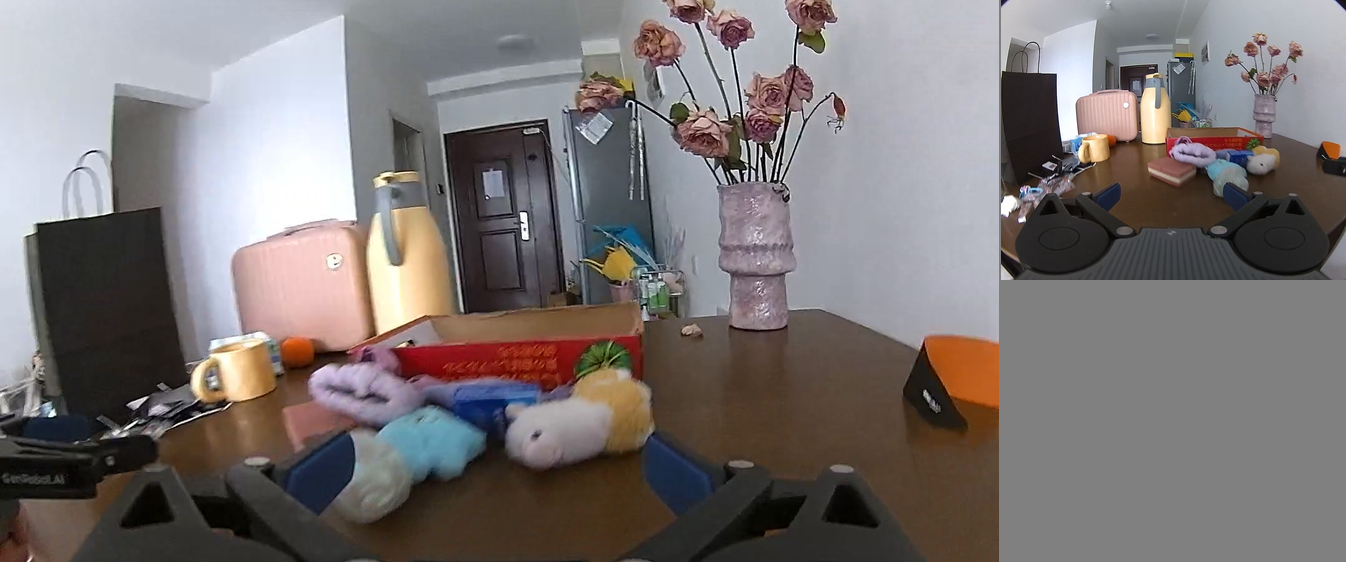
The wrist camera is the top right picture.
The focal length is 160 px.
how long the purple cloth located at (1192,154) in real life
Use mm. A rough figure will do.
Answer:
Around 97 mm.
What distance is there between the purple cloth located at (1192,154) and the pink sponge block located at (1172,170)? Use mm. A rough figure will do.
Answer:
Around 62 mm.
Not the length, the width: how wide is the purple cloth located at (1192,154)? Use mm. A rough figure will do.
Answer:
Around 52 mm.
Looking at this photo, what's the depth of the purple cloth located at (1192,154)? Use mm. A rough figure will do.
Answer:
Around 371 mm.
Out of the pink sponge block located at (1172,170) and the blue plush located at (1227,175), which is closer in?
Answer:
The blue plush.
